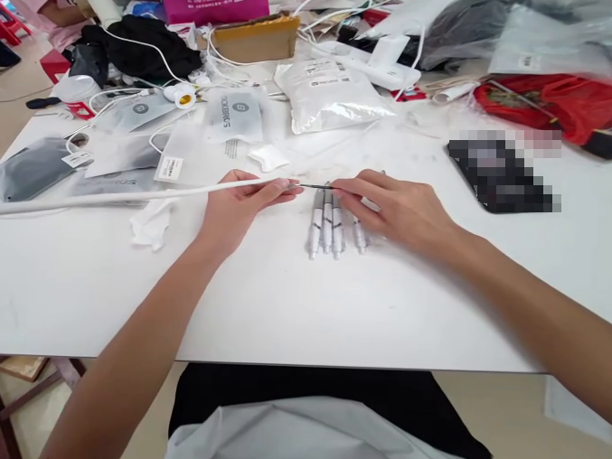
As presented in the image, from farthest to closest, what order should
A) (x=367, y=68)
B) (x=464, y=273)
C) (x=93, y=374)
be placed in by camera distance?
(x=367, y=68)
(x=464, y=273)
(x=93, y=374)

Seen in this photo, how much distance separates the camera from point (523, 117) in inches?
20.75

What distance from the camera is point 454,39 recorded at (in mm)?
503

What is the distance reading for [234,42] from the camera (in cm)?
53.4

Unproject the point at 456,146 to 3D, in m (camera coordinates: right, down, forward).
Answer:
(0.228, -0.178, 0.493)

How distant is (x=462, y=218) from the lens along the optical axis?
0.468 meters

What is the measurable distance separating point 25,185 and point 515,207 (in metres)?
0.756

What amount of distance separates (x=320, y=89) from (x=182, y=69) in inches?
12.50

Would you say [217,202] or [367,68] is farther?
[367,68]

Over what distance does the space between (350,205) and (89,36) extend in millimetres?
714

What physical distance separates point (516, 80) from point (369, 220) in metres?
0.454

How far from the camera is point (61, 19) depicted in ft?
2.642

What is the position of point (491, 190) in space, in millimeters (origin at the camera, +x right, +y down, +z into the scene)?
(254, -80, 473)

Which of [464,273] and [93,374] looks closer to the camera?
[93,374]

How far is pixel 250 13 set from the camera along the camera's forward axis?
0.654 meters

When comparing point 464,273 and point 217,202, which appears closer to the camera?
point 217,202

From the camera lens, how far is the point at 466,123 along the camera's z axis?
0.525 m

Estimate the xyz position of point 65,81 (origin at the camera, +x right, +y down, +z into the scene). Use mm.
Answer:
(-476, -389, 424)

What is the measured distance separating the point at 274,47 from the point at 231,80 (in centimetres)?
16.7

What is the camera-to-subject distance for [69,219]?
37.1 centimetres

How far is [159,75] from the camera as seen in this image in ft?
1.703

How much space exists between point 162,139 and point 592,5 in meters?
0.835

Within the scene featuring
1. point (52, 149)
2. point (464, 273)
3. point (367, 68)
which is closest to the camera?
point (464, 273)
